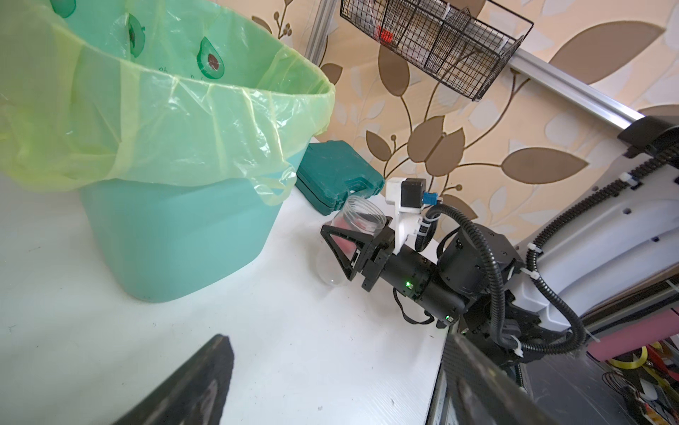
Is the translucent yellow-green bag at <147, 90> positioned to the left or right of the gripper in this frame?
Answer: Left
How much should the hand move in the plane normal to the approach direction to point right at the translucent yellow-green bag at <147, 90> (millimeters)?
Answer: Left: 100 millimeters, then up: 85 millimeters
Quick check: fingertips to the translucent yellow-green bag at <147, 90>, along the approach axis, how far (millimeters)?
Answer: 74 millimeters
